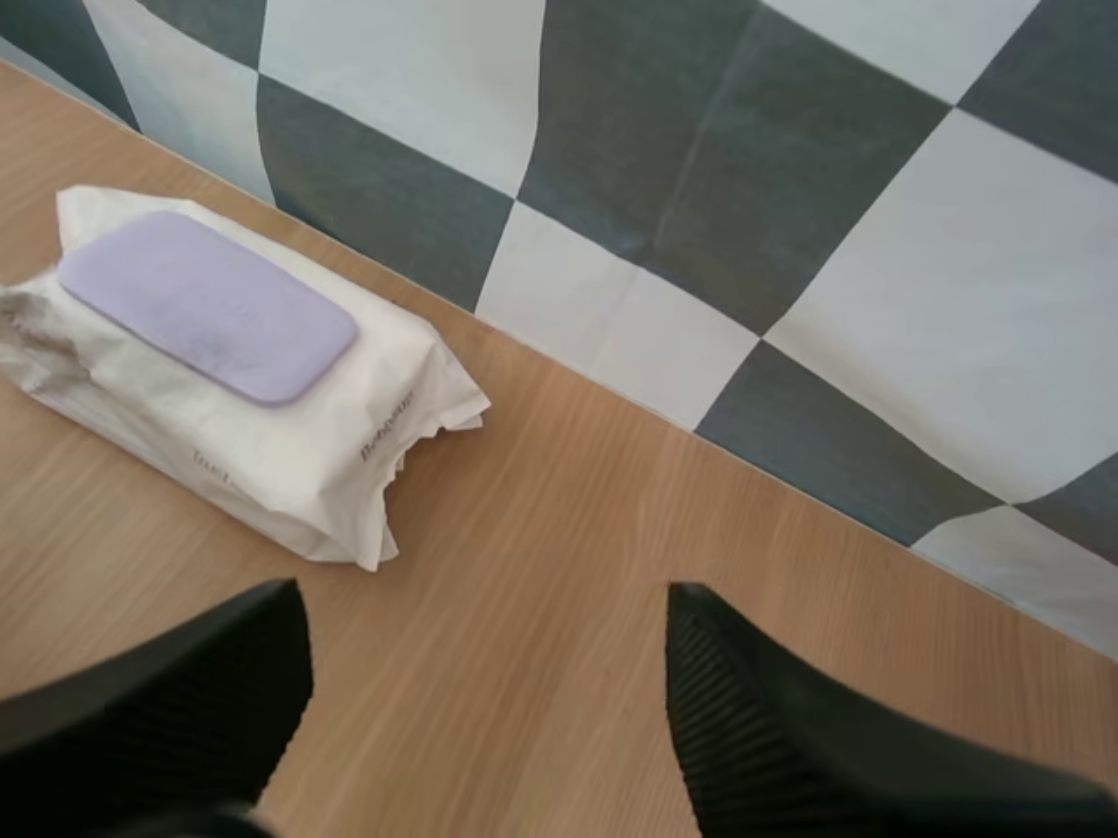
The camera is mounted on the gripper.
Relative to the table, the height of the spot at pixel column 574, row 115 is 14.7cm.
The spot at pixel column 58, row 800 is 24.6cm above the table.
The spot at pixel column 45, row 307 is 7.5cm above the table.
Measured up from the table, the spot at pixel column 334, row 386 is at 7.1cm.
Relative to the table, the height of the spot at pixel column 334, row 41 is 11.5cm.
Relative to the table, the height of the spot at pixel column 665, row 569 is 0.0cm.
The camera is 32.8cm above the table.
